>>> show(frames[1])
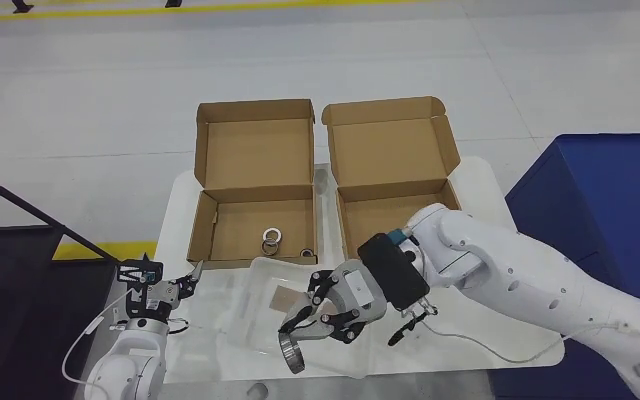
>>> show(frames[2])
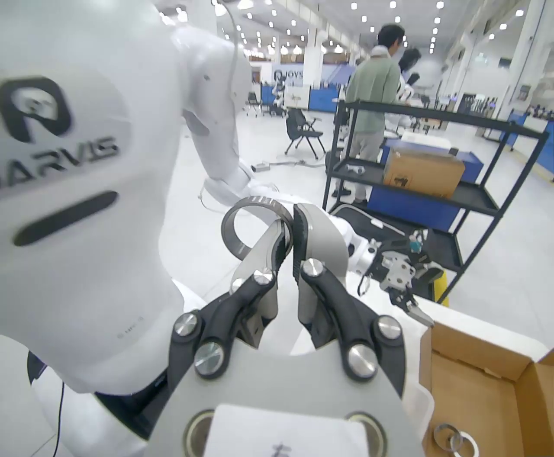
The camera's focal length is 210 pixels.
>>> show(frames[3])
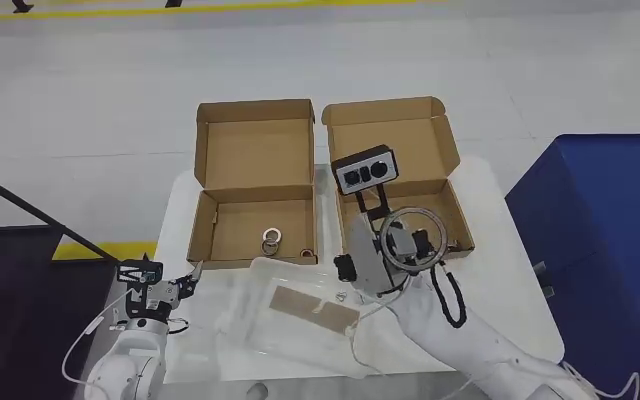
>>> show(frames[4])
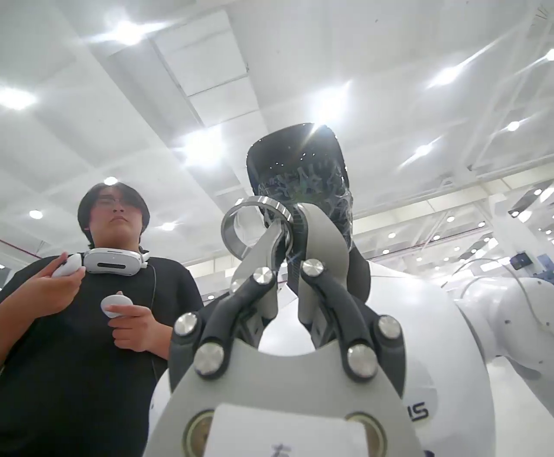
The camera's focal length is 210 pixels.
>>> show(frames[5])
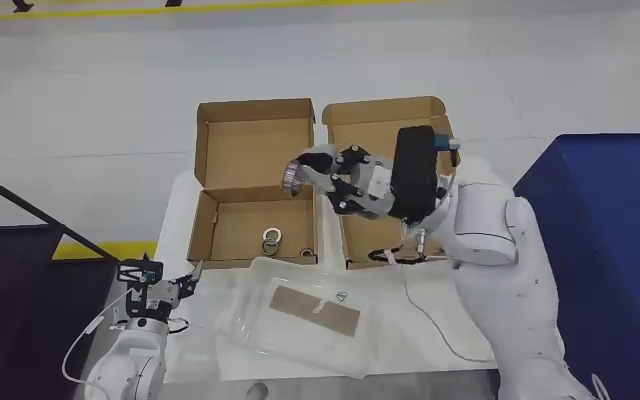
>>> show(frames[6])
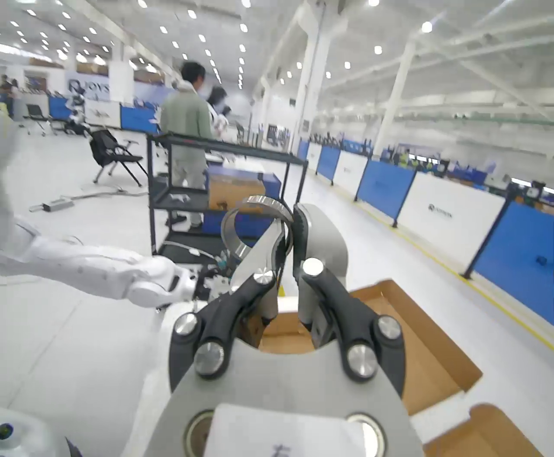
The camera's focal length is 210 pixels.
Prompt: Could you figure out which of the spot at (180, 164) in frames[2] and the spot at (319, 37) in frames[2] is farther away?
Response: spot at (319, 37) in frames[2]

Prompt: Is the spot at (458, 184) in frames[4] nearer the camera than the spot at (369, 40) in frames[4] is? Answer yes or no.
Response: no

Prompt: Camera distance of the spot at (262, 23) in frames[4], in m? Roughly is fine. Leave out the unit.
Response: 1.9

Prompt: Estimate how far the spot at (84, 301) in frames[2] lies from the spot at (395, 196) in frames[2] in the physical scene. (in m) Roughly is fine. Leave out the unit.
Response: 1.7

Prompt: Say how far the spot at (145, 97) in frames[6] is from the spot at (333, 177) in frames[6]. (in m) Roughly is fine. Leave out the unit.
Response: 5.4

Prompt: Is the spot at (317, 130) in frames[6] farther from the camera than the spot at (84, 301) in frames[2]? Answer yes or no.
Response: yes

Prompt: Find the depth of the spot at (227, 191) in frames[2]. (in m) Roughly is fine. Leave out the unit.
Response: 0.5

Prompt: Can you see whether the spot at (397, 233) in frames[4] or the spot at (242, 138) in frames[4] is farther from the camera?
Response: spot at (397, 233) in frames[4]

